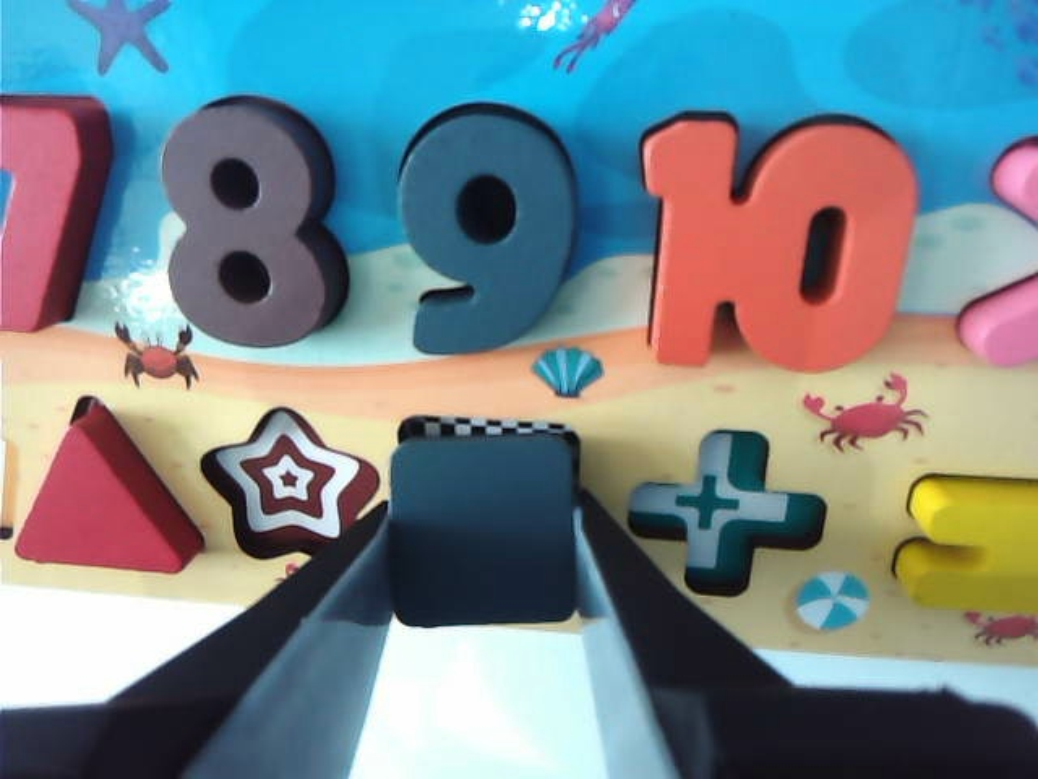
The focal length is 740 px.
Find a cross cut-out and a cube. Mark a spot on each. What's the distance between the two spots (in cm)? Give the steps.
Cross cut-out: pixel (714, 508), depth ≈ 13.7 cm
Cube: pixel (484, 523), depth ≈ 12.0 cm
Offset in the image plane ≈ 4.2 cm
Depth offset = 13.7 - 12.0 = 1.7 cm
Straight-line distance = √(offset in the image plane² + depth offset²) = √(4.2² + 1.7²) = 4.5 cm
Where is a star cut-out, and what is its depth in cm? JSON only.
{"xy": [289, 481], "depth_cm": 14.3}
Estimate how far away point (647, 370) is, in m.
0.124
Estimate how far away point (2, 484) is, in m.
0.151
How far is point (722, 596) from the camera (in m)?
0.139
